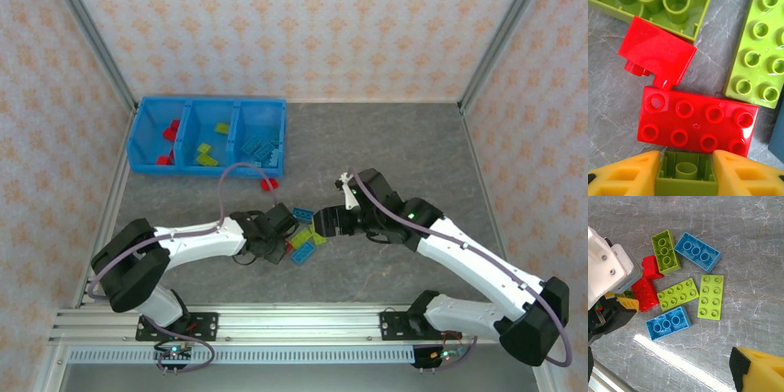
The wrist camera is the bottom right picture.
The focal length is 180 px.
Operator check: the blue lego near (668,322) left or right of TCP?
Right!
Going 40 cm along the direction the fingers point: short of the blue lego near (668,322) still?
No.
